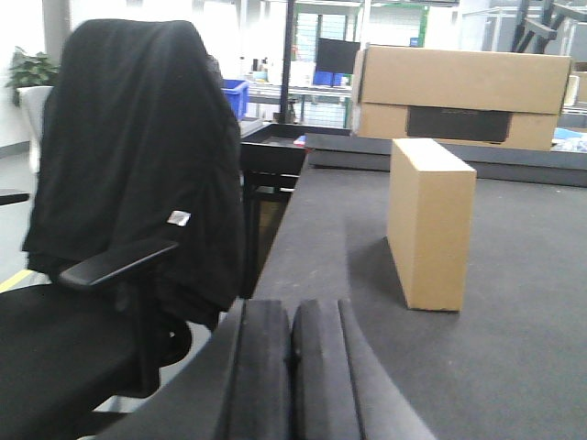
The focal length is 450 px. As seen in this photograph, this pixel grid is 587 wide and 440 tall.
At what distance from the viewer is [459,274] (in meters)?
0.433

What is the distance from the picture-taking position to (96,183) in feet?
3.230

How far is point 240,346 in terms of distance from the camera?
0.299ft

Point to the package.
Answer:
(431,225)

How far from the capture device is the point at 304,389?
79 millimetres

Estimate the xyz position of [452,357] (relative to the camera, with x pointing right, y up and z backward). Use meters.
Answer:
(0.143, -0.132, -0.383)

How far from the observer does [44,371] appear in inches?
32.02

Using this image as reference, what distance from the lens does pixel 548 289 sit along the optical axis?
53.0 cm

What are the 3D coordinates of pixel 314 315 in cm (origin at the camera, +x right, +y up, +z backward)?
(0.7, -2.6, -10.0)

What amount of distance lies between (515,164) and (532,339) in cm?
73.2

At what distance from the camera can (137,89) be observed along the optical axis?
96.1 cm

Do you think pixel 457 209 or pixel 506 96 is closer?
pixel 457 209

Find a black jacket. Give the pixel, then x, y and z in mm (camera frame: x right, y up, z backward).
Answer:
(138,203), at (-298, -8, -954)

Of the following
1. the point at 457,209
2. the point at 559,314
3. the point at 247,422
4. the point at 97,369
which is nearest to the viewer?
the point at 247,422

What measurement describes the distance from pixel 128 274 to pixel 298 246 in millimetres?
351

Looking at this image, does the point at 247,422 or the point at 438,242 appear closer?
the point at 247,422

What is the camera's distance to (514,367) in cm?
37.5

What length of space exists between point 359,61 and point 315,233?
0.612 meters
